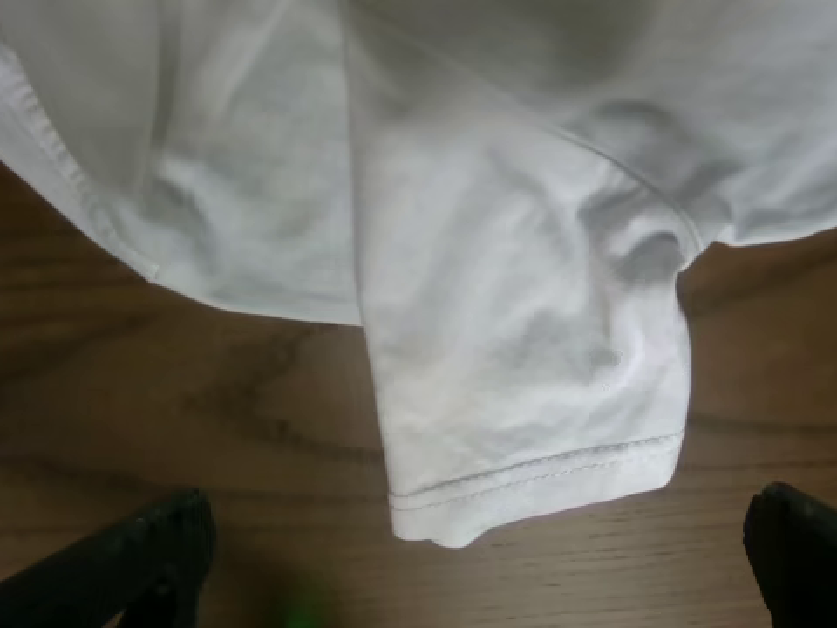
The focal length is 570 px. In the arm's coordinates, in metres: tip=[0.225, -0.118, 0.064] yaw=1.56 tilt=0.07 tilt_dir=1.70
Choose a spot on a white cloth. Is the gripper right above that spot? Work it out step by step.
White cloth: pixel (588, 136)
Spot straight below the gripper: (462, 320)
Gap right in the picture ≈ 0.032 m
Gap up in the picture ≈ 0.050 m
Picture right, in the arm's axes = (cos(yaw), sin(yaw)) = (cos(1.56), sin(1.56)) = (0.011, 1.000)
Picture up, in the arm's axes = (-sin(yaw), cos(yaw)) = (-1.000, 0.011)
Move = gap right × picture right + gap up × picture up = 0.032 × (0.011, 1.000) + 0.050 × (-1.000, 0.011) = (-0.050, 0.033) m
New position = tip + move = (0.225, -0.118) + (-0.050, 0.033) = (0.175, -0.085) m
Length of the move = √((-0.050)² + 0.033²) = 0.060 m
Lined up (within 0.02 m)? 0.060 ≥ 0.02, so no
